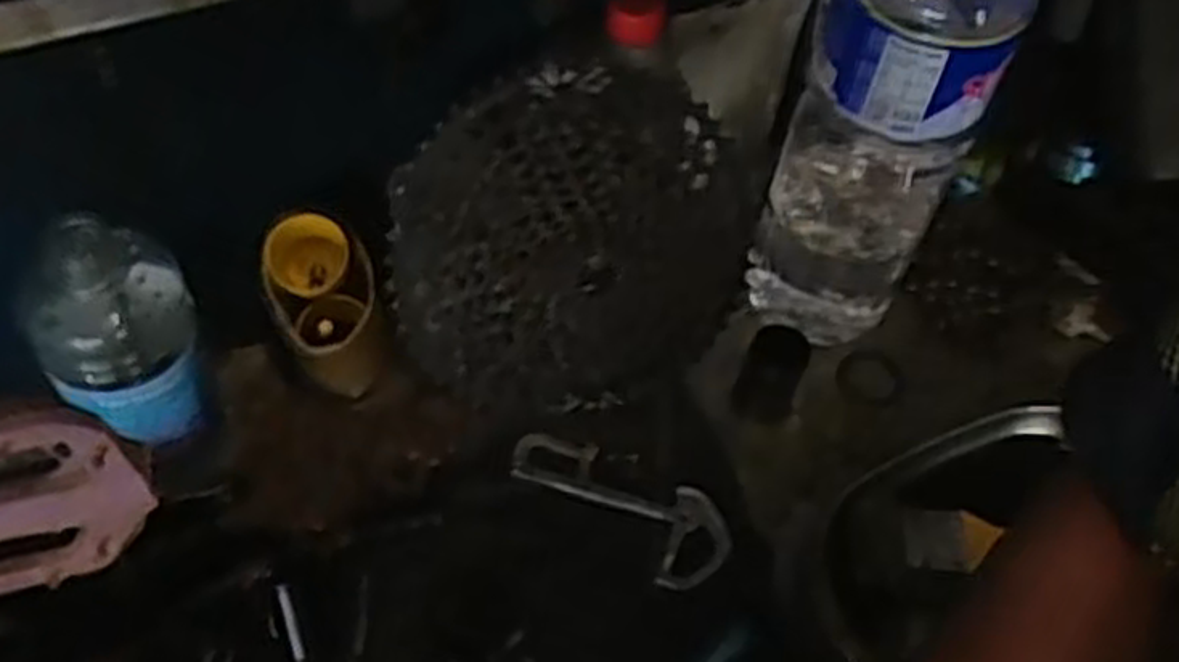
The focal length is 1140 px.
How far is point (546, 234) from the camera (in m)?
0.573
